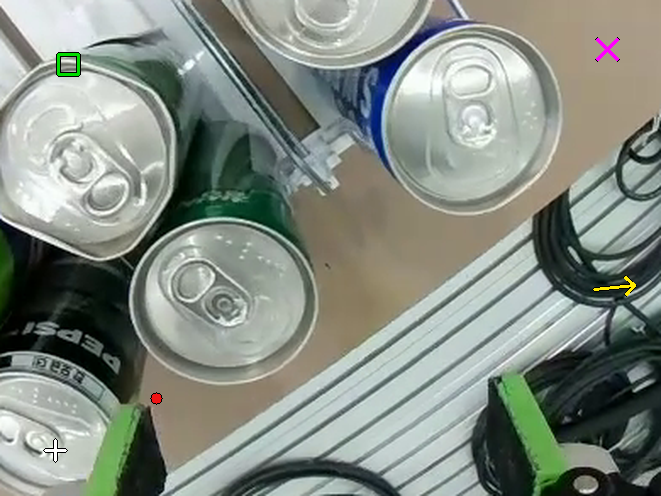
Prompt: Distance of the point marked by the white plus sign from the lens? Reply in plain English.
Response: About 16.6 cm.

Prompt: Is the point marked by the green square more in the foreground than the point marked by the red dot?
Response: Yes

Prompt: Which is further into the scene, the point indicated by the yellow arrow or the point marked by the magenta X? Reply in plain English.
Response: Looks like the point indicated by the yellow arrow.

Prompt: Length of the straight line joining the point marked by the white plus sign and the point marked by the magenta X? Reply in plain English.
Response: About 31.5 cm.

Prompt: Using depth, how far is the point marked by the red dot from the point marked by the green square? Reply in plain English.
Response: Around 24.2 cm.

